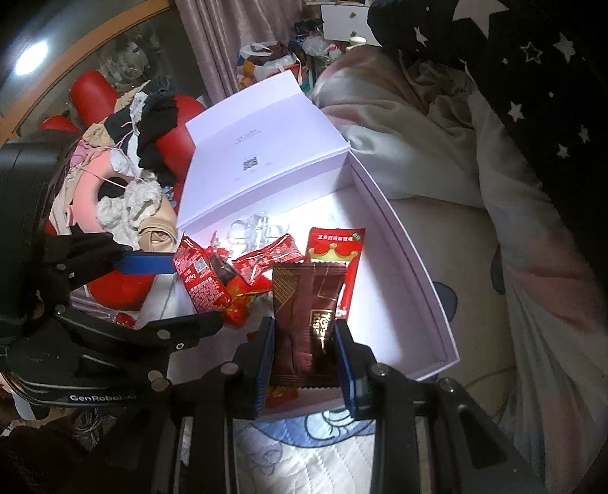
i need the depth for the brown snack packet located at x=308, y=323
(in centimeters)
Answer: 11.2 centimeters
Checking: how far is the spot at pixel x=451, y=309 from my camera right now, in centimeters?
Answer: 16.5 centimeters
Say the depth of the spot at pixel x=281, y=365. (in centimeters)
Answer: 10.7 centimeters
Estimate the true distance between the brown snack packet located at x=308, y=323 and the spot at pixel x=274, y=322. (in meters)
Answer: 0.017 meters
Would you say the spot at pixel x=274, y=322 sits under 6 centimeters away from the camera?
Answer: Nope
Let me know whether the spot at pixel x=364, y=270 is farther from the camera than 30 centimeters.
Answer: Nope
